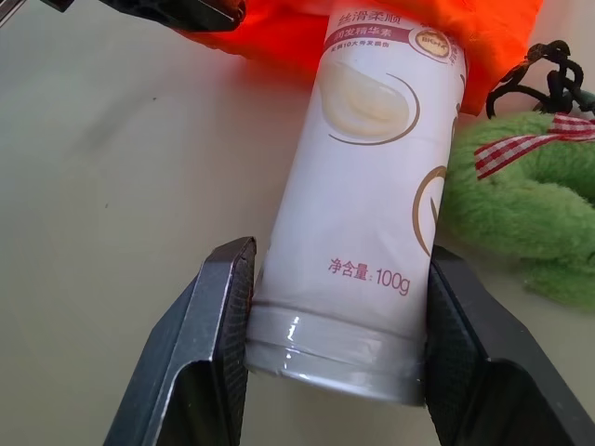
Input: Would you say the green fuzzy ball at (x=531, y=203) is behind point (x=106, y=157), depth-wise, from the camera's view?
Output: No.
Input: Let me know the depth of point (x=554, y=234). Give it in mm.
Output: About 94 millimetres.
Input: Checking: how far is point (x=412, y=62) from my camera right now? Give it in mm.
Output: About 94 millimetres.
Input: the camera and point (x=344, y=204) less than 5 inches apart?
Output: Yes.
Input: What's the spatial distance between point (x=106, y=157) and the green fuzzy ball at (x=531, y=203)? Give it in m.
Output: About 0.172 metres.
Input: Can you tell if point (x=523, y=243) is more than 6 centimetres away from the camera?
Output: Yes.
